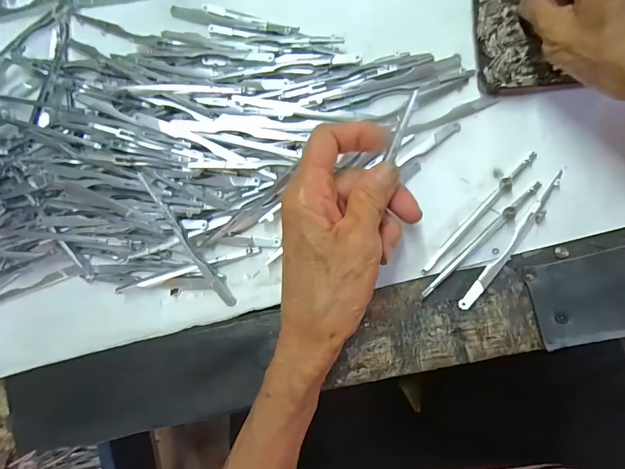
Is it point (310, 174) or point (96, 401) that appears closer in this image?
point (310, 174)

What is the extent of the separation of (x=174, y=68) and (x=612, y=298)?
0.319 meters

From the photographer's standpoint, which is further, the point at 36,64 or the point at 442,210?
the point at 36,64

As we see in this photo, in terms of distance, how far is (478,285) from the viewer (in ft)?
0.791

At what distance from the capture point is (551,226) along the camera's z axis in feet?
0.789

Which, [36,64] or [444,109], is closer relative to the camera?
[444,109]

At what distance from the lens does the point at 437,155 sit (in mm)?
254

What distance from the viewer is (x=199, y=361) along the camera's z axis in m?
0.245

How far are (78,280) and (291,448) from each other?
18.8 cm

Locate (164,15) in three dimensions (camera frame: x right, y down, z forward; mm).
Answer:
(-110, -163, 285)

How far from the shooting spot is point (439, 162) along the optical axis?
0.832ft

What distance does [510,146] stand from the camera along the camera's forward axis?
25.0 cm

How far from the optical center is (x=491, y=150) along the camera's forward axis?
251mm

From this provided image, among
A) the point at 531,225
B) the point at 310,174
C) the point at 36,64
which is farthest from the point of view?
the point at 36,64

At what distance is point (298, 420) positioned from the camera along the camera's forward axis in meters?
0.204

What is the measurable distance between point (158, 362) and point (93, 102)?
187mm

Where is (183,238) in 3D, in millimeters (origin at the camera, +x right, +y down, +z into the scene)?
(-85, 2, 254)

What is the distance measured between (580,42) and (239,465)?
28.0 cm

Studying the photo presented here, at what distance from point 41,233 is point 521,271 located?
32.4 centimetres

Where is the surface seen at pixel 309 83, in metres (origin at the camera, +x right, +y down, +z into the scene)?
(-0.002, -0.101, 0.257)

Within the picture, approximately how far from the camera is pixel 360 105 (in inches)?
10.24

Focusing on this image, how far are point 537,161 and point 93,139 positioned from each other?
29.6 centimetres

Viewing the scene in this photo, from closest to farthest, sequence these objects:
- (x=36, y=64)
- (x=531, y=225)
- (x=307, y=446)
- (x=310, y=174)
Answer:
(x=310, y=174) < (x=531, y=225) < (x=36, y=64) < (x=307, y=446)
